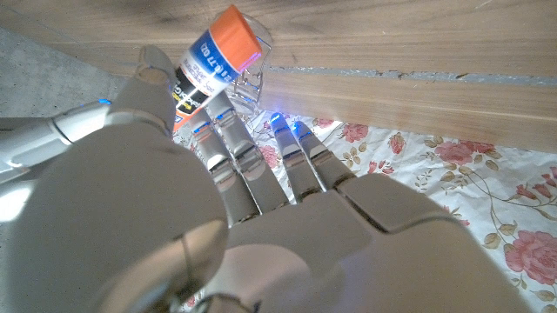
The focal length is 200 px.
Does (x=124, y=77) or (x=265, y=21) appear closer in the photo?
(x=265, y=21)

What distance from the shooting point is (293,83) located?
1.168 feet

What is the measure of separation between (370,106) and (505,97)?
167 mm

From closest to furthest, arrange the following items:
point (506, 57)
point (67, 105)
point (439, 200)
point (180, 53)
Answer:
point (506, 57), point (180, 53), point (439, 200), point (67, 105)

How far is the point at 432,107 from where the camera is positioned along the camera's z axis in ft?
1.003

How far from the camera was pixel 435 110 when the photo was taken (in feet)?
1.035

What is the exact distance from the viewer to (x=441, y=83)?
241 mm

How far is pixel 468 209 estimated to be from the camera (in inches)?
15.00

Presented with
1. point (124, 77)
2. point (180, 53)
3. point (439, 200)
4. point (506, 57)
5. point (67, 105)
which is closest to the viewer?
point (506, 57)

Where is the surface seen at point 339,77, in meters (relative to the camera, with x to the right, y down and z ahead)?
(0.098, -0.115, 0.292)

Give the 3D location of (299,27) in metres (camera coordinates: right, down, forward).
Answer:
(0.027, -0.132, 0.209)

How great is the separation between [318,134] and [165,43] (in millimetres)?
397

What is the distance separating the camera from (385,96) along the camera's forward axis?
31.2cm

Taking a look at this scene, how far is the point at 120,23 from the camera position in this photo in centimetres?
30.8

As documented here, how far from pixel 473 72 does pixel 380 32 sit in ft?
0.372

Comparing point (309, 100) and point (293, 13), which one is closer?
point (293, 13)

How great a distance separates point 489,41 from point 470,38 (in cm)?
1.4

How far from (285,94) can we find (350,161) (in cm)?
22.7

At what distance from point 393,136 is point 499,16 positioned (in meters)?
0.348

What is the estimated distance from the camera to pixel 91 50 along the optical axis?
48.3 cm

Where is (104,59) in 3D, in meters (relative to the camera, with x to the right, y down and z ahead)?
(-0.466, -0.256, 0.534)

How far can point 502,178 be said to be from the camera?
0.375 metres

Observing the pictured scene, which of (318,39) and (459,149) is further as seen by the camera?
(459,149)
